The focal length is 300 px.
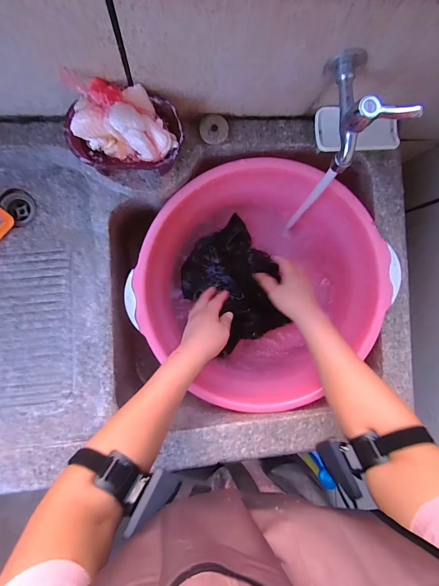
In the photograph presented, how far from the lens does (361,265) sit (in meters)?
0.552

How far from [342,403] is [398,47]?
0.447 meters

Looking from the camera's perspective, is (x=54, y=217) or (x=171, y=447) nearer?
(x=171, y=447)

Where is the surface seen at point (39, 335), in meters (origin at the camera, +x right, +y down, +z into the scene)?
(-0.305, 0.071, 0.500)

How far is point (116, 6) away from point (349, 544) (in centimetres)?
50.2

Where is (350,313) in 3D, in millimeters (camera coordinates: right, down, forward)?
(254, 41, 574)

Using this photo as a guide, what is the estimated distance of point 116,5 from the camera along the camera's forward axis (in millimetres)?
281

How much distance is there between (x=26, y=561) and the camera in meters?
0.244

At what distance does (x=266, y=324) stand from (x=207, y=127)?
1.299 feet

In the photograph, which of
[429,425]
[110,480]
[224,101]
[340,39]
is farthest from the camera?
[429,425]

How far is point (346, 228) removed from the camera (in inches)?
21.66

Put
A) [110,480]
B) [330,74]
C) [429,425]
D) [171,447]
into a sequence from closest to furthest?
[110,480], [330,74], [171,447], [429,425]

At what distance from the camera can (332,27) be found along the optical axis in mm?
320

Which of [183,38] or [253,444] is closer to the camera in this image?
[183,38]

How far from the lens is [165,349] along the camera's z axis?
528mm

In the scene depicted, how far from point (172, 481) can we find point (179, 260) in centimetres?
42.0

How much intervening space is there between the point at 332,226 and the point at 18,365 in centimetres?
61.1

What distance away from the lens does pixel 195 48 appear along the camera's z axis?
0.338 meters

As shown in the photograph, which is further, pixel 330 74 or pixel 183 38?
pixel 330 74

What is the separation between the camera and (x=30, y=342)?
497mm

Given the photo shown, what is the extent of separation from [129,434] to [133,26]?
17.41 inches

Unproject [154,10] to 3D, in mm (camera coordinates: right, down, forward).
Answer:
(-63, -276, 289)

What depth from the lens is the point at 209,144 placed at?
474 millimetres
